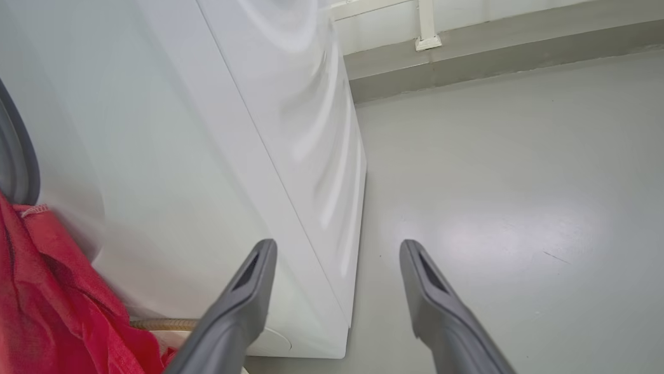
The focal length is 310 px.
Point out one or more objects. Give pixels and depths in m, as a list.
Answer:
- low wall ledge (525, 39): 0.899 m

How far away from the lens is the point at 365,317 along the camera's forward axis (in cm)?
45.5

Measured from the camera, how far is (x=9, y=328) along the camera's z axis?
0.266m

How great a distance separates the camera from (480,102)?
0.857 meters

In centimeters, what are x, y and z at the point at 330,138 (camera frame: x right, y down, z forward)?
(-0.4, -6.5, 43.5)

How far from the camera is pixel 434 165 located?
2.296ft

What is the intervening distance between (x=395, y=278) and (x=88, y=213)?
0.410 metres

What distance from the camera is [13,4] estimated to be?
0.146 m

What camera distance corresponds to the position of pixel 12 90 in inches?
7.98

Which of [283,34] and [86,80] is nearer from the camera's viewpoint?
[86,80]

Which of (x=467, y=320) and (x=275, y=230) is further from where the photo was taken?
(x=275, y=230)

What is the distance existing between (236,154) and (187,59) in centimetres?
5.8

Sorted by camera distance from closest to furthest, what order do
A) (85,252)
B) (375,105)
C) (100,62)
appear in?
(100,62), (85,252), (375,105)

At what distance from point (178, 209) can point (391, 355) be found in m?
0.336

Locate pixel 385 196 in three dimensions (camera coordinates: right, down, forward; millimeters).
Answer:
(109, 20, 661)

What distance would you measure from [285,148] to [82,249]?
0.232 m

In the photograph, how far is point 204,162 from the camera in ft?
0.643

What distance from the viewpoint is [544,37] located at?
0.877 meters
